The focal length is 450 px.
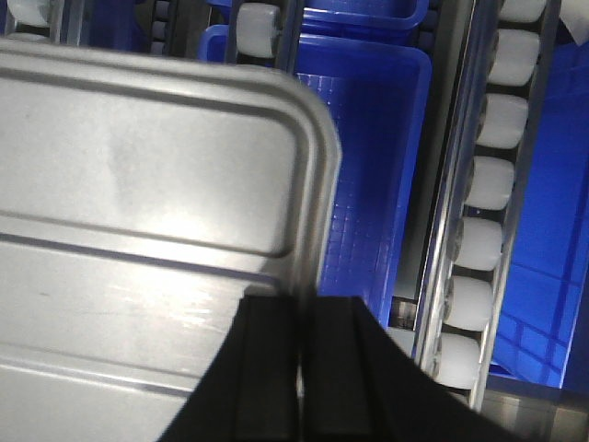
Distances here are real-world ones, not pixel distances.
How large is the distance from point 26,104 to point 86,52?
0.082ft

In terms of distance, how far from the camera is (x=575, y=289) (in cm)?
41.2

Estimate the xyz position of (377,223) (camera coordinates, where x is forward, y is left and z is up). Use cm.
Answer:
(78.6, -14.3, -3.1)

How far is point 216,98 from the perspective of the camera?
12.1 cm

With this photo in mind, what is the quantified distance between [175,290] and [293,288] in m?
0.036

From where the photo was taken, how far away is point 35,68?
122 mm

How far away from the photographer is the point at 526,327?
0.509m

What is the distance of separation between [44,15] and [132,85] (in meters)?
0.224

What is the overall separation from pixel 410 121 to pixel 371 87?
8.7 cm

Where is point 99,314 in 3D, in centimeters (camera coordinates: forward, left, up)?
(13.7, 5.8, -3.3)

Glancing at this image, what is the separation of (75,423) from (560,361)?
0.483 meters

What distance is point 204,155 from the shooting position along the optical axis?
125 mm

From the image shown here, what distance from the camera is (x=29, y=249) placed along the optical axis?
0.136 metres

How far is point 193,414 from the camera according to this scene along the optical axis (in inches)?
2.83

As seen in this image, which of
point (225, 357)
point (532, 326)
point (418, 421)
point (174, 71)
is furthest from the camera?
point (532, 326)

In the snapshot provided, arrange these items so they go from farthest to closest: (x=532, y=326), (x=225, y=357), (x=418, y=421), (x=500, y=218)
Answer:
1. (x=532, y=326)
2. (x=500, y=218)
3. (x=225, y=357)
4. (x=418, y=421)

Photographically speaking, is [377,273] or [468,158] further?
[377,273]

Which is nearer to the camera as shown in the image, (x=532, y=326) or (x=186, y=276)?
(x=186, y=276)

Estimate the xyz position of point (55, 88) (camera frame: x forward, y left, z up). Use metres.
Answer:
(0.126, 0.066, 0.032)

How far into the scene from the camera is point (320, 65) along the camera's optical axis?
63.4cm

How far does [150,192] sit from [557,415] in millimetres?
293

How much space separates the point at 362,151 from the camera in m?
0.782

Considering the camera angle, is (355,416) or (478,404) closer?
(355,416)
